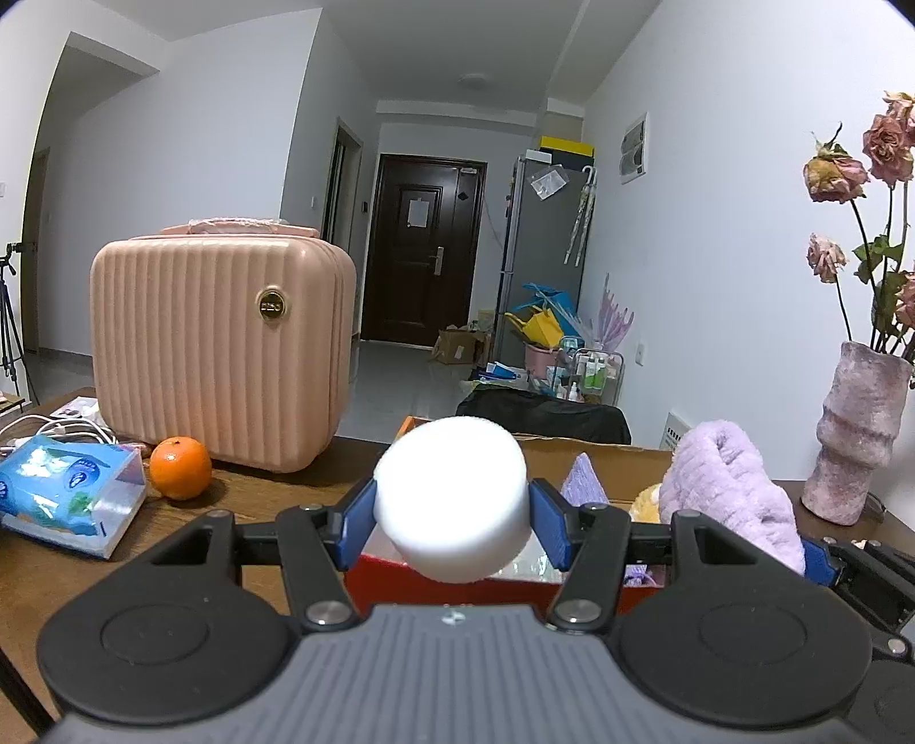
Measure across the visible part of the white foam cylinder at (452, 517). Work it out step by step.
Physical span ≈ 5.7 cm
Edge pixels: (445, 418), (457, 583)
Span in the image = √((457 - 445)² + (583 - 418)²) = 165 px
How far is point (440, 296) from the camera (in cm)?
462.1
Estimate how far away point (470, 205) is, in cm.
433.7
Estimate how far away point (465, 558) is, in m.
0.12
